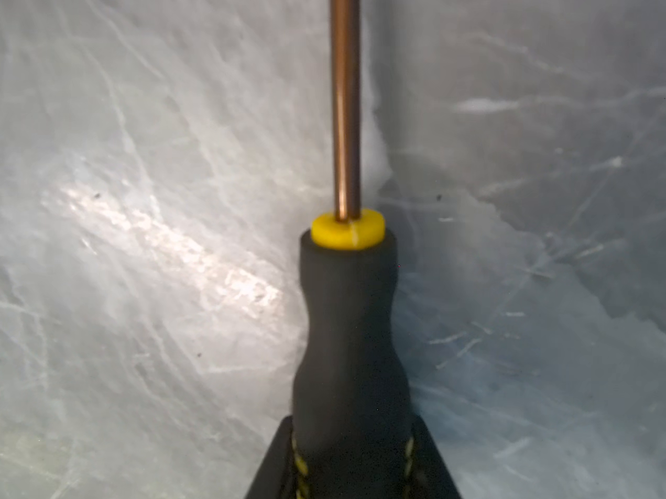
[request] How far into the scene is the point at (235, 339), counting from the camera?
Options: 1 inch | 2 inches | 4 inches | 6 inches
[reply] 4 inches
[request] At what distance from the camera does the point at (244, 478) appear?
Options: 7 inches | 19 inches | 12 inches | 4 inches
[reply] 4 inches
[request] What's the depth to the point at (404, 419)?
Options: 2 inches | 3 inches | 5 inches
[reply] 3 inches
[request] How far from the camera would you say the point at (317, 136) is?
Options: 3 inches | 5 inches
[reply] 3 inches
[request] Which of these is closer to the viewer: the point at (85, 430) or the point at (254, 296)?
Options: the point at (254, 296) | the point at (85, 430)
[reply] the point at (254, 296)
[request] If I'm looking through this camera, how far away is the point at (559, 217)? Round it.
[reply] 3 inches.
